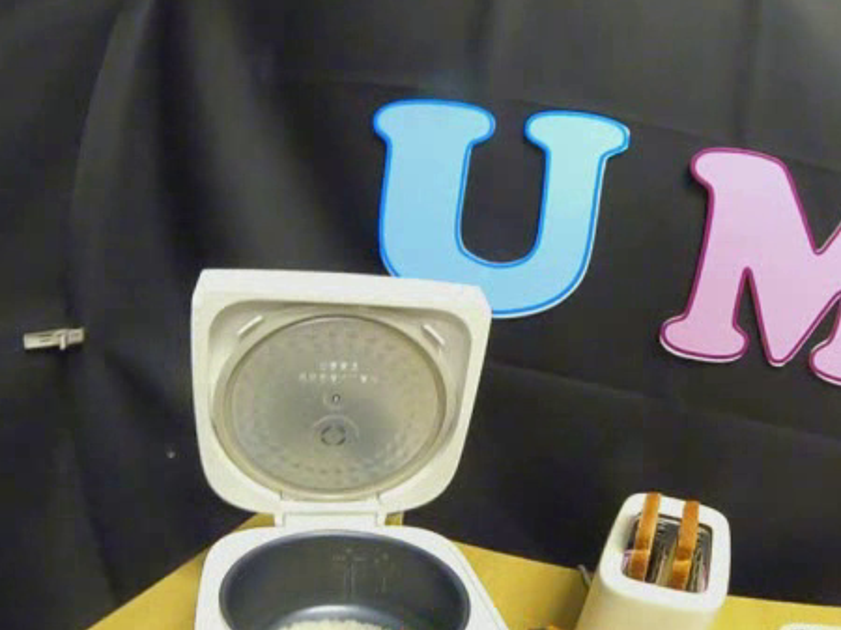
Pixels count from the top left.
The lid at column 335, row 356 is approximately 0.244 metres in width.
